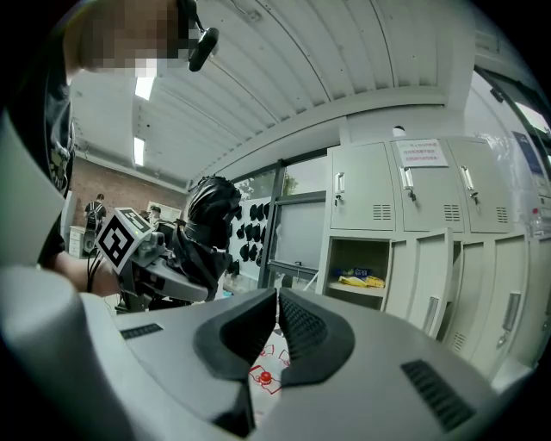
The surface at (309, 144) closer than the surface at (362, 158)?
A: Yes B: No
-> B: No
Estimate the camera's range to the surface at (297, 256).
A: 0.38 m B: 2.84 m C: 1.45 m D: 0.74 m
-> C: 1.45 m
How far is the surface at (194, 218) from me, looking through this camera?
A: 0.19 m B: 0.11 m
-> A: 0.19 m
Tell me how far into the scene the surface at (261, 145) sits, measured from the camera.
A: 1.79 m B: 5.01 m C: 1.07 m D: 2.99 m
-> A: 1.79 m
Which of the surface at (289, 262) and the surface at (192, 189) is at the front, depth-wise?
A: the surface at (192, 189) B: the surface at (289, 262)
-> B: the surface at (289, 262)
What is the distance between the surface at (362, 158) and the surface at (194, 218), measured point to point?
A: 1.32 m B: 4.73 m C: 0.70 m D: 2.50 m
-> C: 0.70 m
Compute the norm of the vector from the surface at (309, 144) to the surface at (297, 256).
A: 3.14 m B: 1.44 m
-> B: 1.44 m
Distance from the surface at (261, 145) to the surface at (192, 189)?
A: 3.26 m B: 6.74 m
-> A: 3.26 m
